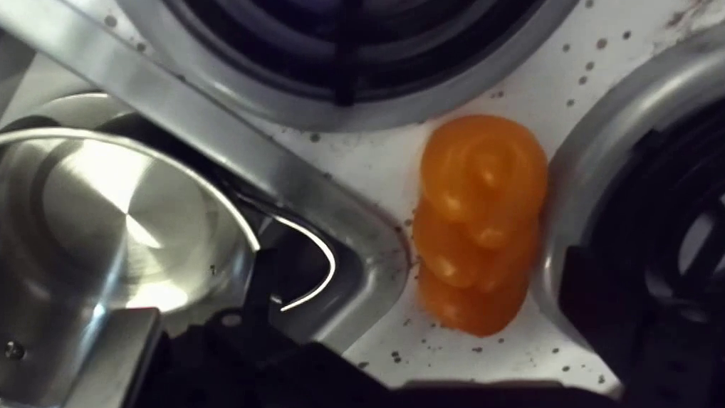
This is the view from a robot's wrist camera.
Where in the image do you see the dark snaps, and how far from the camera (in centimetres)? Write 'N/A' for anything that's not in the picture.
N/A
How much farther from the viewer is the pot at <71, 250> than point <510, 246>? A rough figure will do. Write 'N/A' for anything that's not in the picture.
~8 centimetres
